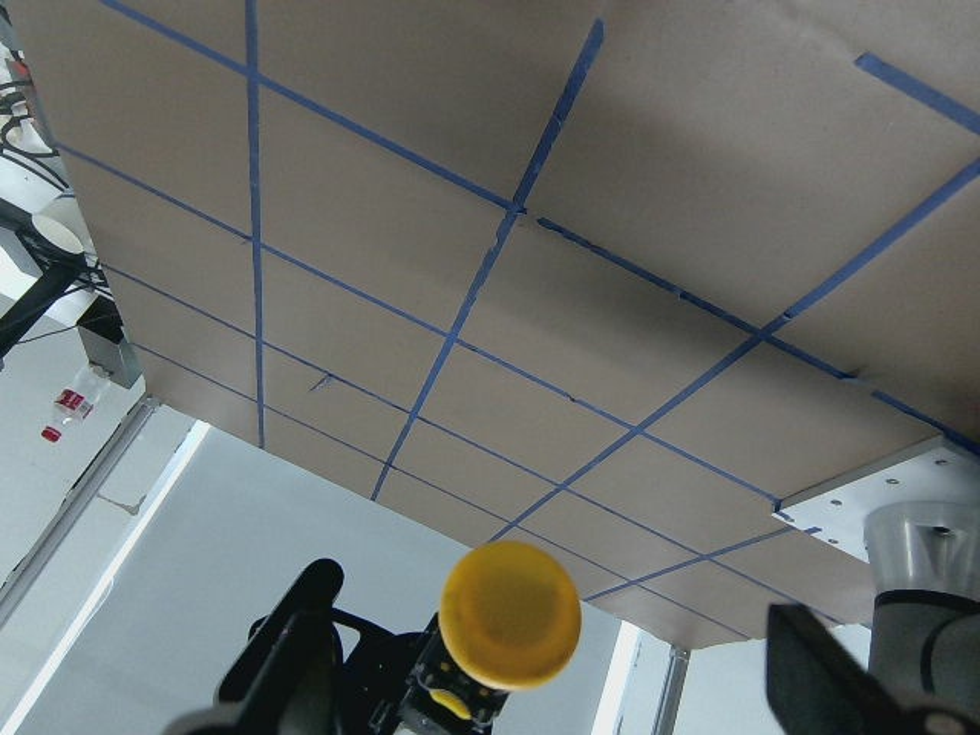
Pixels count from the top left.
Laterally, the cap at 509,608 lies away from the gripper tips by 7mm left.
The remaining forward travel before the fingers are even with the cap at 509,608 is 39mm.
